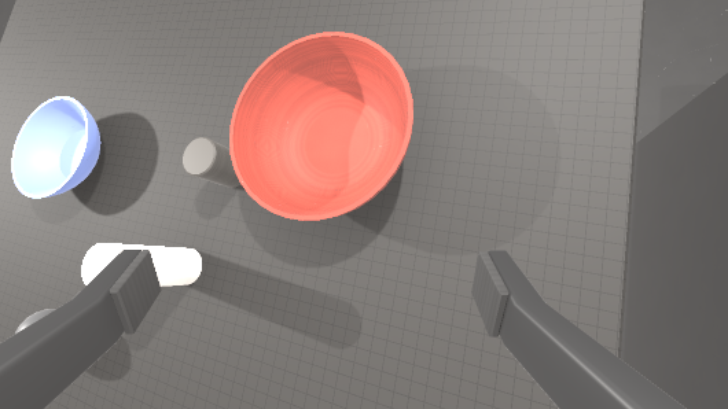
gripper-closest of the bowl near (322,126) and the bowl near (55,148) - the bowl near (322,126)
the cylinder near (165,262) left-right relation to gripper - left
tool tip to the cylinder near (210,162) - 7.4 inches
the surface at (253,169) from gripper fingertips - 7.0 inches
